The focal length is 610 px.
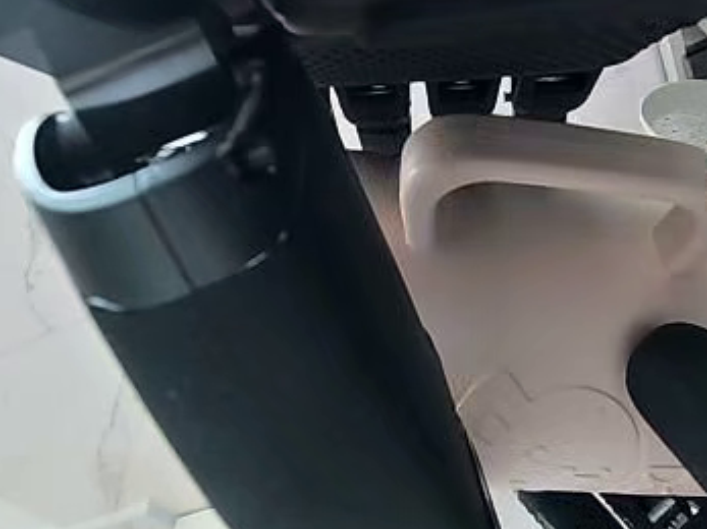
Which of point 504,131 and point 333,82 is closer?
point 333,82

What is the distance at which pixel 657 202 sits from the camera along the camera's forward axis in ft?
0.38

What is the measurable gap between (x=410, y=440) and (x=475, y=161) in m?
0.05

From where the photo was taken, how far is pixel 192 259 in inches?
2.52

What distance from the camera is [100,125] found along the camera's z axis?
0.06m

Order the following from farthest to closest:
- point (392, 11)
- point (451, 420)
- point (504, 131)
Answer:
point (504, 131)
point (451, 420)
point (392, 11)

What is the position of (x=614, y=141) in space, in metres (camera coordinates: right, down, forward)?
(0.049, -0.023, 0.112)

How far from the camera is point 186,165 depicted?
0.06 meters

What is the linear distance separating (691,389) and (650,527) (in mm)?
91

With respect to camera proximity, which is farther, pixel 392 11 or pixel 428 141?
pixel 428 141

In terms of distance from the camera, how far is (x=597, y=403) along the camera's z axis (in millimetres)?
128

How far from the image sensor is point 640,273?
12.0 centimetres

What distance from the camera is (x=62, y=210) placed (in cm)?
6.2

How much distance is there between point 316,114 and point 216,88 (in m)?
0.01

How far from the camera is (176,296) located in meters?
0.07

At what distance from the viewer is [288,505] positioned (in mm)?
80

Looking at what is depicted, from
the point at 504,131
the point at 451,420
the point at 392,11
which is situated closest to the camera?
the point at 392,11

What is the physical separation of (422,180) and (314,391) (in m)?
0.05

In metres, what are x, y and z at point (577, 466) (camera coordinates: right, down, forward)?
(0.050, 0.045, 0.138)

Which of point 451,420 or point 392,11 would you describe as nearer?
point 392,11

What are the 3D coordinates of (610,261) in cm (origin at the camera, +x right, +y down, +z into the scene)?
(5.1, -0.1, 12.0)

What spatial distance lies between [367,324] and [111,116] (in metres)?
0.04

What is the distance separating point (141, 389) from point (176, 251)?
0.062 feet
